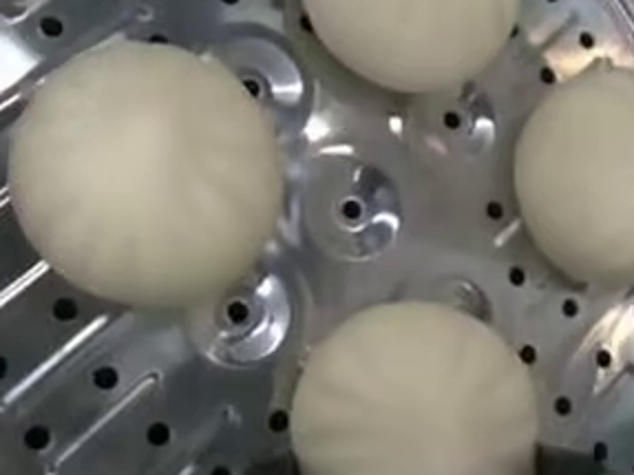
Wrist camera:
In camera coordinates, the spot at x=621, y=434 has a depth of 24.9 centimeters.
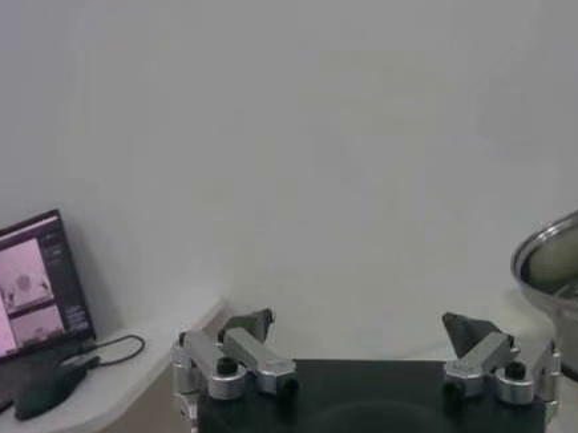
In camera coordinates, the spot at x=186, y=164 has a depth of 81.3 centimeters.
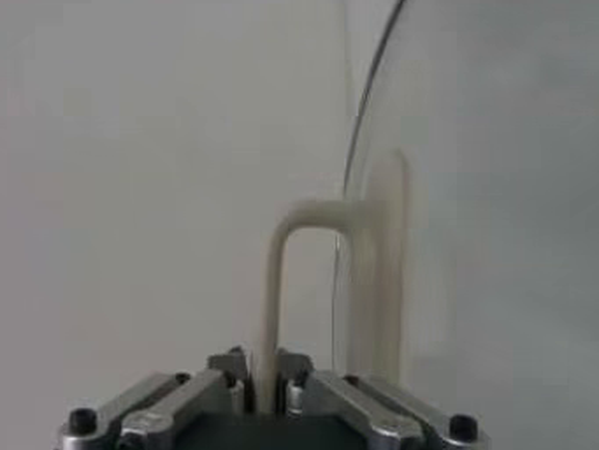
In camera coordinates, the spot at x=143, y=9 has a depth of 49.9 centimeters.
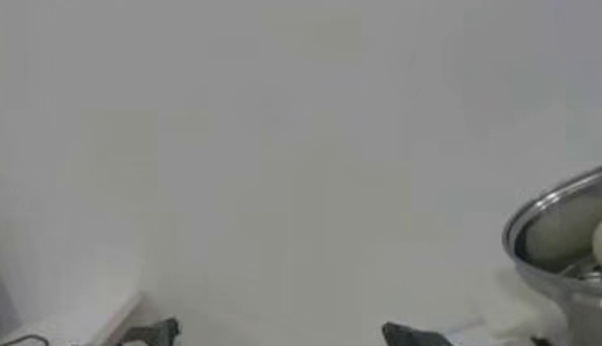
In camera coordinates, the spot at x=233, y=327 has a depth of 77.7 centimeters.
